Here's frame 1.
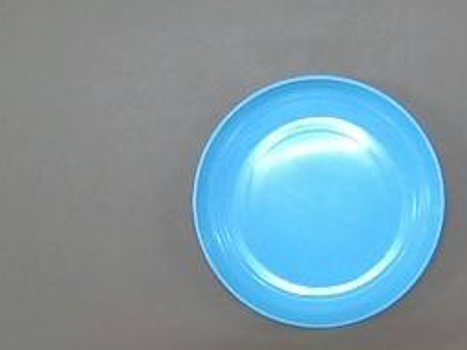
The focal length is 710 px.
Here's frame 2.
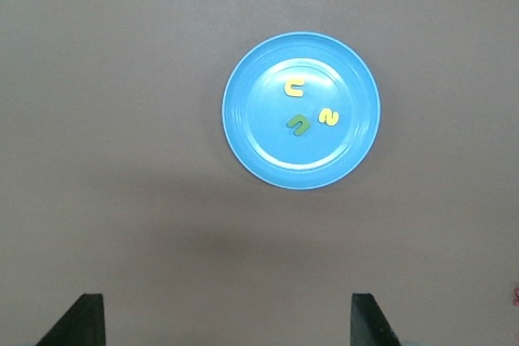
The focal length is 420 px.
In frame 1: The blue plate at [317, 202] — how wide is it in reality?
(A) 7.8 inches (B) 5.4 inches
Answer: A
